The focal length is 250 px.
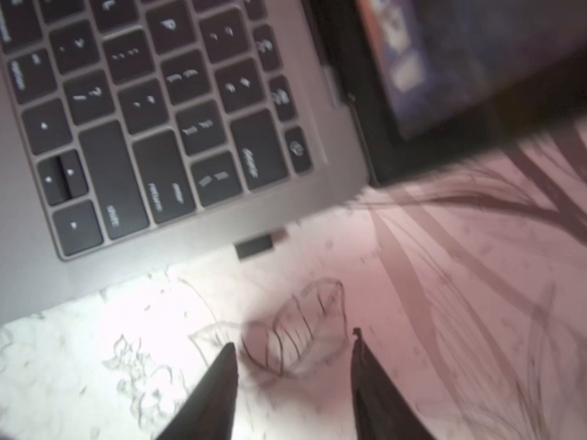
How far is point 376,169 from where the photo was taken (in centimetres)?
9.0

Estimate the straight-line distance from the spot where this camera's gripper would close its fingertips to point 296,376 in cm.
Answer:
1.3

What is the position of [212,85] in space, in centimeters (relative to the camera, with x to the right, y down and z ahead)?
(-3.1, -4.7, 9.3)

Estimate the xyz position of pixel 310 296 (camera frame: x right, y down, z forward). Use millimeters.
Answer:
(7, 29, 102)

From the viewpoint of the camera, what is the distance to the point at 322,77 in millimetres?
92

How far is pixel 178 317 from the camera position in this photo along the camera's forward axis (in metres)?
0.103

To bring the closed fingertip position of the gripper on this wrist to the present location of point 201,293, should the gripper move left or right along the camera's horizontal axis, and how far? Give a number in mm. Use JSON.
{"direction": "left", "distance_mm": 39}

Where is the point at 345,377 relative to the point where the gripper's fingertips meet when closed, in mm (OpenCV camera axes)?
(20, 11, 6)

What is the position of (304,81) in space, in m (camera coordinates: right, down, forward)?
(0.004, -0.049, 0.092)

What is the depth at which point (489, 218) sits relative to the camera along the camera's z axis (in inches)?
3.95

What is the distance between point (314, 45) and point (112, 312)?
0.422 feet

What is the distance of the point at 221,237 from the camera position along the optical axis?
94 millimetres

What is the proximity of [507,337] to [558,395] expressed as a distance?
1.16 inches

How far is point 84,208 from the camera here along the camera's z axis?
0.314 ft

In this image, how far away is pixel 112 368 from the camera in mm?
104

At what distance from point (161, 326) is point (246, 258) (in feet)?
0.156

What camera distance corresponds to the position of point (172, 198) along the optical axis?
3.71 inches

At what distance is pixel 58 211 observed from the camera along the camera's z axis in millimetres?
96

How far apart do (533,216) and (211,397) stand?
13.2cm

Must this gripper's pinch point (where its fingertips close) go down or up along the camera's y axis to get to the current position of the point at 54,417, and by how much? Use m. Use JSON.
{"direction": "down", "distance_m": 0.028}

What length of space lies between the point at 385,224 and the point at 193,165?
7.9cm

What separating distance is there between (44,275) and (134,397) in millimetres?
58
